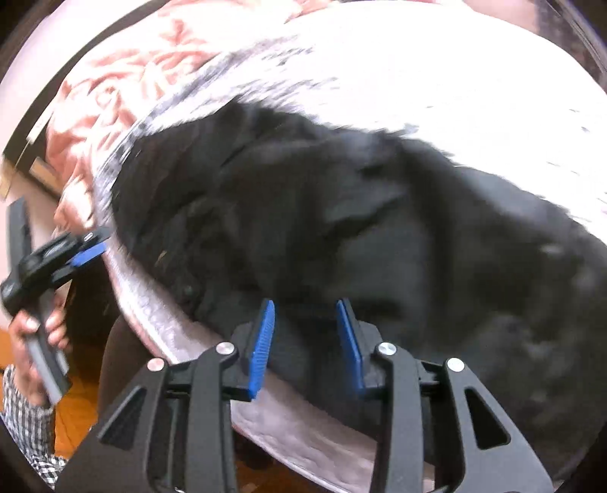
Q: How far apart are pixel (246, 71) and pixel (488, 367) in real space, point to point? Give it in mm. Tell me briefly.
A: The straight-line distance between pixel (246, 71) and pixel (488, 367) is 596mm.
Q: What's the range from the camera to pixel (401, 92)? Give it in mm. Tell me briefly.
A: The z-distance from the camera to pixel (401, 92) is 208mm.
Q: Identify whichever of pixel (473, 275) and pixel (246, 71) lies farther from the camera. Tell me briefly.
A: Between pixel (473, 275) and pixel (246, 71), the greater distance from the camera belongs to pixel (246, 71).
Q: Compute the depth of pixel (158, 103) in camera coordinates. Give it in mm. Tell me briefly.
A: The distance from the camera to pixel (158, 103) is 388mm.
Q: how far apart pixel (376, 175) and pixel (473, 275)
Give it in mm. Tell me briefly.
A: A string stretched from pixel (376, 175) to pixel (473, 275) would measure 88mm.
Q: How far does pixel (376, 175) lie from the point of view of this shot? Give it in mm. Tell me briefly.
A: The depth of pixel (376, 175) is 142mm.
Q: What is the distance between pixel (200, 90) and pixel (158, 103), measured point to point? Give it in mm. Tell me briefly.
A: Pixel (200, 90) and pixel (158, 103) sit about 114mm from each other.
